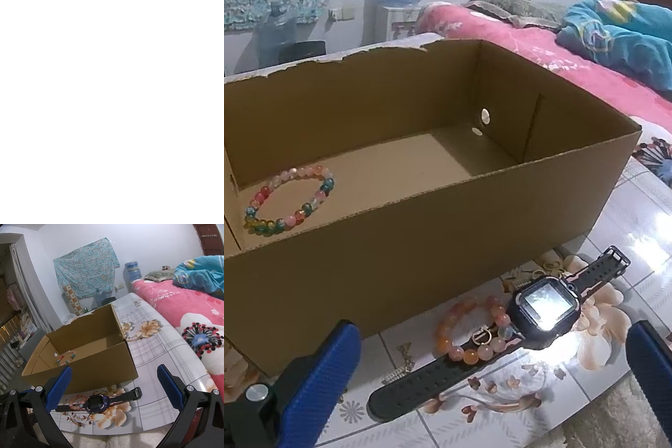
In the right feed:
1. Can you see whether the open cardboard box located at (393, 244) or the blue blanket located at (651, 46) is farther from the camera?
the blue blanket
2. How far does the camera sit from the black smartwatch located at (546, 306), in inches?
about 8.5 in
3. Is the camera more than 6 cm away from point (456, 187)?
yes
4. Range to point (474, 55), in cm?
about 34.3 cm
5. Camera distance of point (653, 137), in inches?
about 15.1 in
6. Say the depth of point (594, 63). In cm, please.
about 64.7 cm
